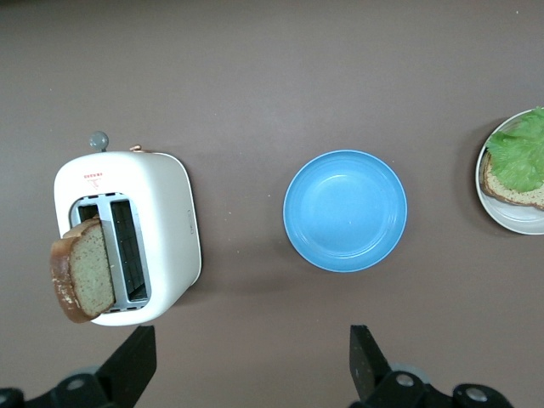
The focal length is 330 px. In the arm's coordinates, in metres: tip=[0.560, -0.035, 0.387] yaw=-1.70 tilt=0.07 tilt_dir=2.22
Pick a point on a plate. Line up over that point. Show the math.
Plate: at (344, 204)
Going straight down, the gripper lands at: (280, 212)
Error right in the picture ≈ 0.106 m
Error up in the picture ≈ 0.012 m
Picture right, in the arm's axes = (cos(yaw), sin(yaw)) = (cos(-1.70), sin(-1.70)) = (-0.129, -0.992)
Picture up, in the arm's axes = (-sin(yaw), cos(yaw)) = (0.992, -0.129)
Move = error right * picture right + error up * picture up = 0.106 * (-0.129, -0.992) + 0.012 * (0.992, -0.129) = (-0.002, -0.107) m
New position = tip + move = (0.560, -0.035) + (-0.002, -0.107) = (0.558, -0.142) m
Length of the move = sqrt((-0.002)^2 + (-0.107)^2) = 0.107 m
Lined up before the move (within 0.02 m)? 0.107 >= 0.02, so no
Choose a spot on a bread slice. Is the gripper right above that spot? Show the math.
Bread slice: at (80, 263)
Going straight down, the gripper lands at: (280, 212)
Error right in the picture ≈ -0.212 m
Error up in the picture ≈ -0.021 m
Picture right, in the arm's axes = (cos(yaw), sin(yaw)) = (cos(-1.70), sin(-1.70)) = (-0.129, -0.992)
Picture up, in the arm's axes = (-sin(yaw), cos(yaw)) = (0.992, -0.129)
Move = error right * picture right + error up * picture up = -0.212 * (-0.129, -0.992) + (-0.021) * (0.992, -0.129) = (0.007, 0.213) m
New position = tip + move = (0.560, -0.035) + (0.007, 0.213) = (0.567, 0.178) m
Length of the move = sqrt(0.007^2 + 0.213^2) = 0.213 m
Lined up (within 0.02 m)? 0.213 >= 0.02, so no
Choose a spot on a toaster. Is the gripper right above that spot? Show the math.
Toaster: at (137, 189)
Going straight down, the gripper lands at: (280, 212)
Error right in the picture ≈ -0.168 m
Error up in the picture ≈ 0.055 m
Picture right, in the arm's axes = (cos(yaw), sin(yaw)) = (cos(-1.70), sin(-1.70)) = (-0.129, -0.992)
Picture up, in the arm's axes = (-sin(yaw), cos(yaw)) = (0.992, -0.129)
Move = error right * picture right + error up * picture up = -0.168 * (-0.129, -0.992) + 0.055 * (0.992, -0.129) = (0.076, 0.160) m
New position = tip + move = (0.560, -0.035) + (0.076, 0.160) = (0.636, 0.125) m
Length of the move = sqrt(0.076^2 + 0.160^2) = 0.177 m
Lined up (within 0.02 m)? 0.177 >= 0.02, so no
